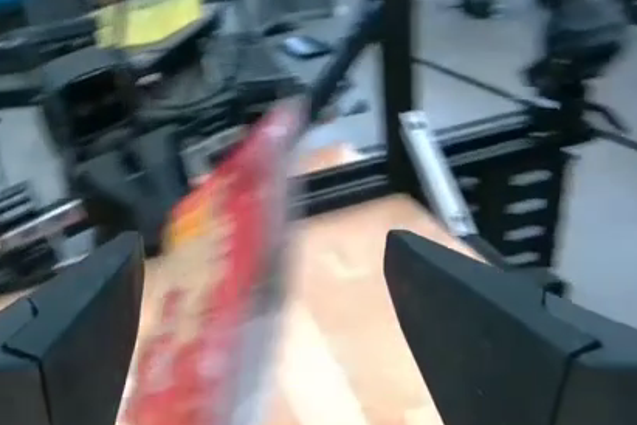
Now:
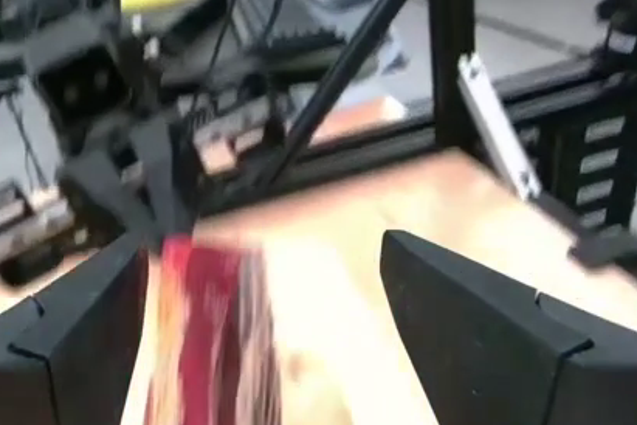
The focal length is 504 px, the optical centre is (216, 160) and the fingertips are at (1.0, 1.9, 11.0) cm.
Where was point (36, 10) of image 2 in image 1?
[40, 44]
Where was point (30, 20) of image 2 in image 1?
[33, 53]
